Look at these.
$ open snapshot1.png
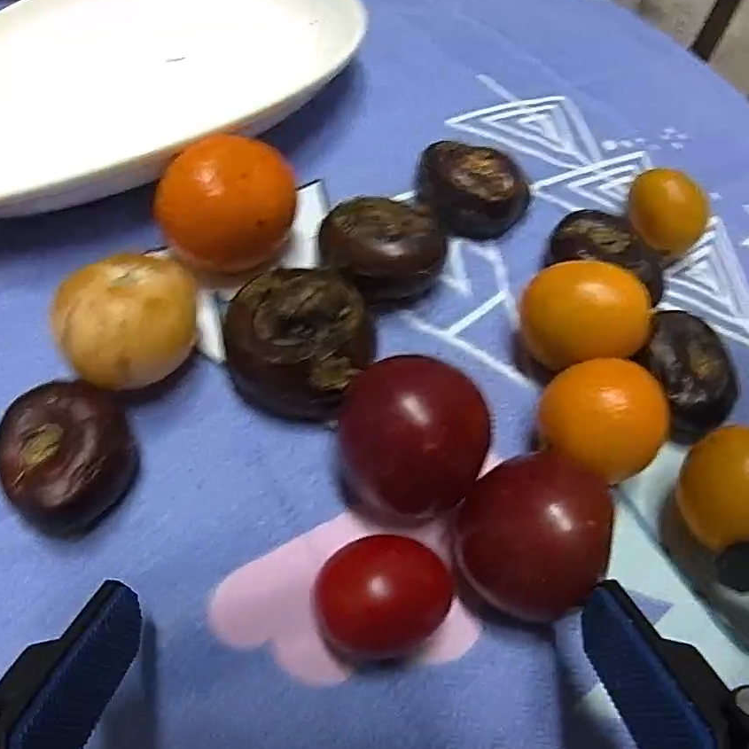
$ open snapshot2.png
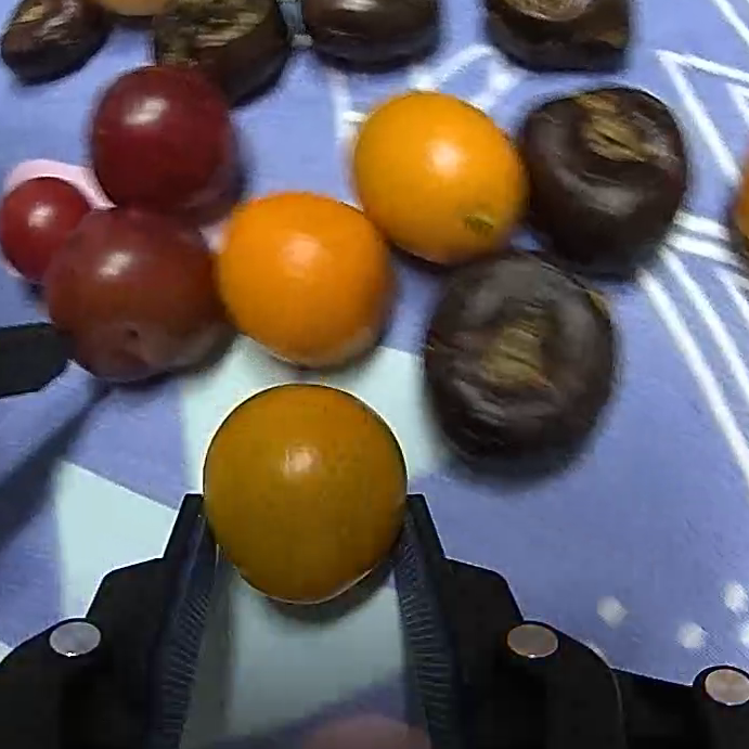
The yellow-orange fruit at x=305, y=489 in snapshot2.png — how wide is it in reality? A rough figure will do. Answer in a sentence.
The yellow-orange fruit at x=305, y=489 in snapshot2.png measures 0.04 m across.
